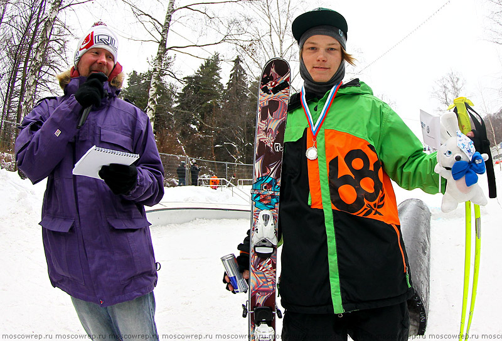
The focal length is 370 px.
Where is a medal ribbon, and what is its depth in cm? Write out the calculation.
Location: (322, 113)
Opposite edges: (310, 129), (340, 81)
Apparent size = sqrt((340 - 310)**2 + (129 - 81)**2) = 57 px
Actual size ~ 21.1 cm
Depth = focal length * actual size / apparent size = 370 * 21.1 / 57 = 137.0 cm
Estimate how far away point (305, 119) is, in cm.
143.7
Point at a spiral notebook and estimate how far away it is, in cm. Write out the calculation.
Location: (101, 160)
Opposite edges: (73, 167), (138, 154)
Apparent size = sqrt((138 - 73)**2 + (167 - 154)**2) = 66 px
Actual size ~ 20.7 cm
Depth = focal length * actual size / apparent size = 370 * 20.7 / 66 = 116.0 cm
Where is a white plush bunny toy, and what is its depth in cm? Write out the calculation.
Location: (459, 165)
Opposite edges: (449, 111), (465, 200)
Apparent size = sqrt((465 - 449)**2 + (200 - 111)**2) = 90 px
Actual size ~ 28.4 cm
Depth = focal length * actual size / apparent size = 370 * 28.4 / 90 = 116.8 cm
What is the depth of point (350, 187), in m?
1.275
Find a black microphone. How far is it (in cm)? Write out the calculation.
Location: (90, 107)
Opposite edges: (79, 128), (100, 72)
Apparent size = sqrt((100 - 79)**2 + (128 - 72)**2) = 60 px
Actual size ~ 21.7 cm
Depth = focal length * actual size / apparent size = 370 * 21.7 / 60 = 133.8 cm
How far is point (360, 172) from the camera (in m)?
1.282
